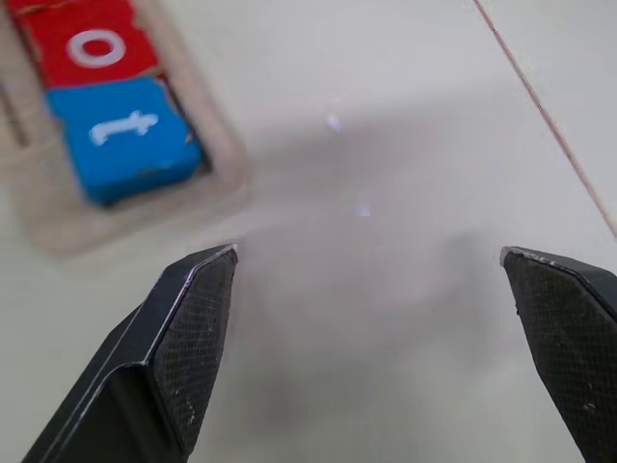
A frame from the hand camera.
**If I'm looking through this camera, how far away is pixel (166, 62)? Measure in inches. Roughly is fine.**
~5 inches.

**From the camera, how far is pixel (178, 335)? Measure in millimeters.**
~66 millimeters.

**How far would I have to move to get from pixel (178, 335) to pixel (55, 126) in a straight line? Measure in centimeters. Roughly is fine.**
~8 centimeters.

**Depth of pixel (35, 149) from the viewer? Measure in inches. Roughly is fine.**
~4 inches.

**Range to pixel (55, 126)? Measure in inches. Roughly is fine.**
~4 inches.

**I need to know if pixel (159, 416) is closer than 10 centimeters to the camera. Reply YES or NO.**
YES.

